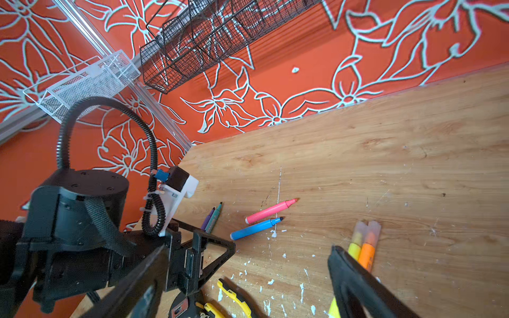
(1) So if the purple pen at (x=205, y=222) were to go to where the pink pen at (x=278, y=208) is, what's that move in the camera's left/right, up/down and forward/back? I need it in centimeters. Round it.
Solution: 17 centimeters right, 6 centimeters up and 8 centimeters back.
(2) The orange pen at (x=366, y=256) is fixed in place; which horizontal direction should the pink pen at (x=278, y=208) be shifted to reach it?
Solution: Right.
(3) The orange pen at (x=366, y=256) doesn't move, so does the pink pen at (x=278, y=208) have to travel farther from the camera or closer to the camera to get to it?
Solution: Closer.
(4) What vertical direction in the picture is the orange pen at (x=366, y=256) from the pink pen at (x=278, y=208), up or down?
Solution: Down.
